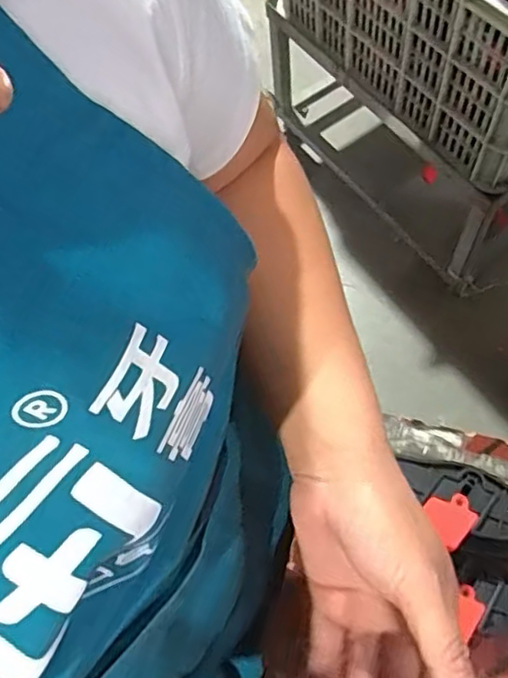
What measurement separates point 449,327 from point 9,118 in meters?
1.199

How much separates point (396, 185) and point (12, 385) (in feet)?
4.593

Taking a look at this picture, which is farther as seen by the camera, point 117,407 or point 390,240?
point 390,240

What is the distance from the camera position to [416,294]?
1.270 metres

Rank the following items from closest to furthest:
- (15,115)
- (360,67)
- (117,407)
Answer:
(15,115)
(117,407)
(360,67)

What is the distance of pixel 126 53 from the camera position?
0.504ft

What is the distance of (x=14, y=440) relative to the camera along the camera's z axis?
174 mm

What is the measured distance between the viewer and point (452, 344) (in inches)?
48.61

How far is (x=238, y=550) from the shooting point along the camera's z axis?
0.361m

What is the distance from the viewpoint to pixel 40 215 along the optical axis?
150mm

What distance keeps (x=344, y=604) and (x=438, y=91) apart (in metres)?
0.787

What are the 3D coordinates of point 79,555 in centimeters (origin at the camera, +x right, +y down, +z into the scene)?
(-5.1, 6.3, 19.2)

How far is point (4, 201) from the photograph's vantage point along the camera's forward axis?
143 mm

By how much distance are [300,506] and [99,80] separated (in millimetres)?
226

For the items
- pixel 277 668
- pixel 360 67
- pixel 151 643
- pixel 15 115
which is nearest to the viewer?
pixel 15 115

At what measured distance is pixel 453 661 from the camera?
0.264m

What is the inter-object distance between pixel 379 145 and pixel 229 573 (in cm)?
127.9

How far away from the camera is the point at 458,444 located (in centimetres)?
45.1

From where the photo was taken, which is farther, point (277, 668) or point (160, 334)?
point (277, 668)

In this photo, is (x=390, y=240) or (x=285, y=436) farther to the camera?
(x=390, y=240)

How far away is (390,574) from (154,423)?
14.6cm

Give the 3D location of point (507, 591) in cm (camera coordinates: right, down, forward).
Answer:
(16.3, 16.0, 39.2)

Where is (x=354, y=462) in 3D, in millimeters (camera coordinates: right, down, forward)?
(49, 58, 296)
